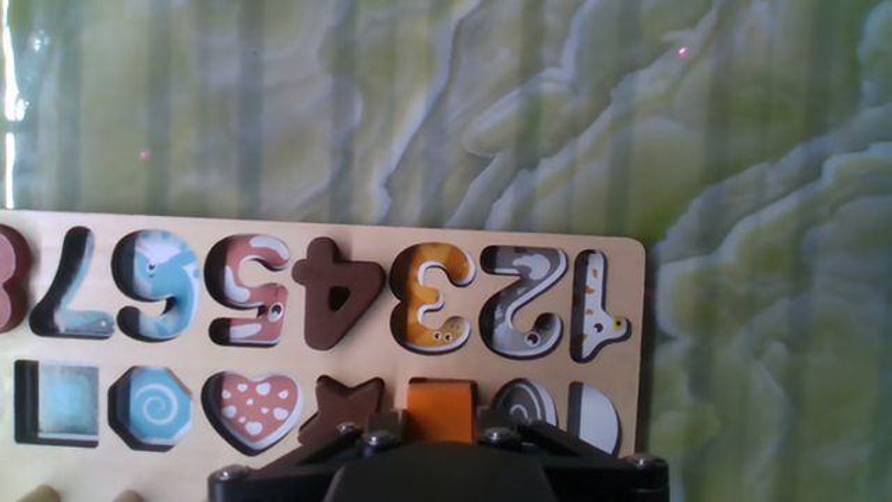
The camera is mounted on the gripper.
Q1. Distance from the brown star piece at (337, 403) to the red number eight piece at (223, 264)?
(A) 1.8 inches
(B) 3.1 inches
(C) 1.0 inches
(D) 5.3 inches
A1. B

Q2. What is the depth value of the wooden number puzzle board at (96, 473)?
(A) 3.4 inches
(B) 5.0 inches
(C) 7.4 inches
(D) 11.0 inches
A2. D

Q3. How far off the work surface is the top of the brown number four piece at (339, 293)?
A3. 0.6 inches.

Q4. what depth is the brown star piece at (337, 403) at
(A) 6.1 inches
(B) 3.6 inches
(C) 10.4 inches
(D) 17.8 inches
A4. C

